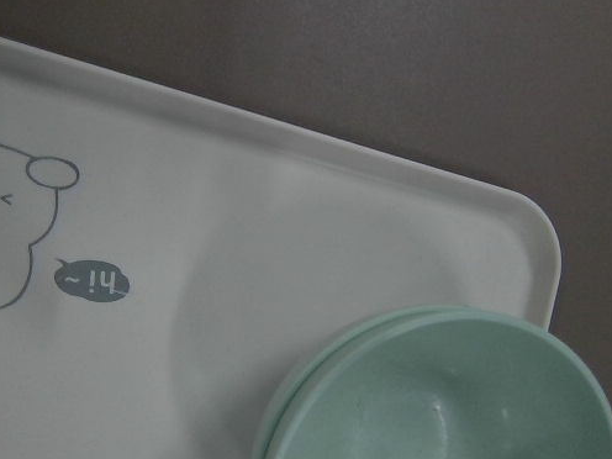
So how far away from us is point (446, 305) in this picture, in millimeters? 270
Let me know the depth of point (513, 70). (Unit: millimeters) 281
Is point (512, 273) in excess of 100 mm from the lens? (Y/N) Y.
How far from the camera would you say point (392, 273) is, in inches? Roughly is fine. 10
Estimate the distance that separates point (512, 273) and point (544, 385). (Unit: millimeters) 72
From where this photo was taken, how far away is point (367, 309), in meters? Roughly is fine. 0.26
